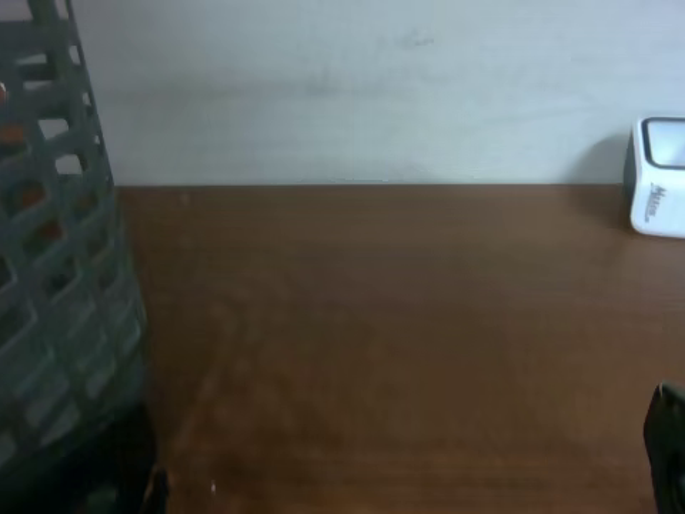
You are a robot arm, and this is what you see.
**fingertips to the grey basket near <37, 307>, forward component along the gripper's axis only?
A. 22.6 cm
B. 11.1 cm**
B

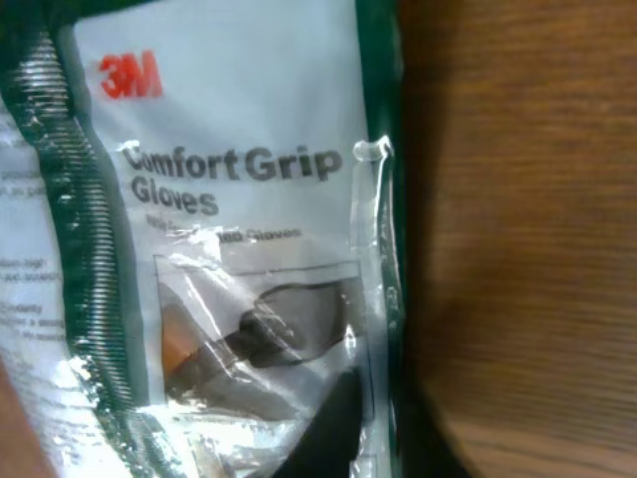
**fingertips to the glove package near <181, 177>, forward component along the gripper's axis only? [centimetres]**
0.8 cm

